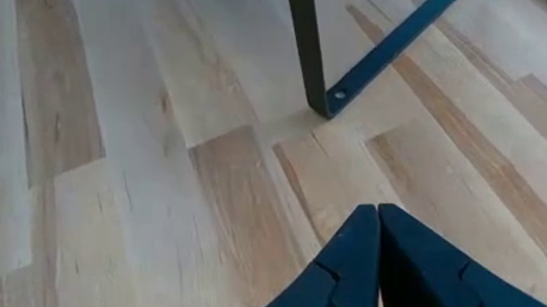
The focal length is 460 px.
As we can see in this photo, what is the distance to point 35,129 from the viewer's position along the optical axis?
304mm

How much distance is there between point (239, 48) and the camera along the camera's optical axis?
31.6cm

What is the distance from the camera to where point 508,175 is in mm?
221

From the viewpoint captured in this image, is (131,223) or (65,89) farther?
(65,89)

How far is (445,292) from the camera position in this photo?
61 mm

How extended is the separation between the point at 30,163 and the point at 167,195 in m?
0.09

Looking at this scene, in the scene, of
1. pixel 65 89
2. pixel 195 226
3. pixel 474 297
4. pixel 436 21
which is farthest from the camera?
pixel 65 89

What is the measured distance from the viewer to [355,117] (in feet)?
0.86

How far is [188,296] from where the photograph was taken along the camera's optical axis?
0.22 meters

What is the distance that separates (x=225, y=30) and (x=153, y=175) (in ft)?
0.40

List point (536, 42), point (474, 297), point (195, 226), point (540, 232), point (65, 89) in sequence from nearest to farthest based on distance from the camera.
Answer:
point (474, 297)
point (540, 232)
point (195, 226)
point (536, 42)
point (65, 89)

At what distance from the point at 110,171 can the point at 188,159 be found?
0.148ft

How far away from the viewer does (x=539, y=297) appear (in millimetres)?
186

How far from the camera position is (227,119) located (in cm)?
28.0

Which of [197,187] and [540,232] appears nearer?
[540,232]

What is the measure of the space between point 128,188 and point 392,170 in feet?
0.47

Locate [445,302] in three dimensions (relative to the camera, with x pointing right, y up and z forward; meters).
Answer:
(0.023, -0.020, 0.059)

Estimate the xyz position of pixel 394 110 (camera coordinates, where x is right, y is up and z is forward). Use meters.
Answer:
(0.071, 0.026, 0.260)

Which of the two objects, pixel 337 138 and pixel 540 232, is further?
pixel 337 138

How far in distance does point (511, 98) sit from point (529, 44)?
5.1 centimetres

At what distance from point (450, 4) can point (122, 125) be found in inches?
9.15

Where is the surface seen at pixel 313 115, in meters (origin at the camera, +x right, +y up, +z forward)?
(0.024, 0.022, 0.269)

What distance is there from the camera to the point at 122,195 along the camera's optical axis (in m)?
0.26
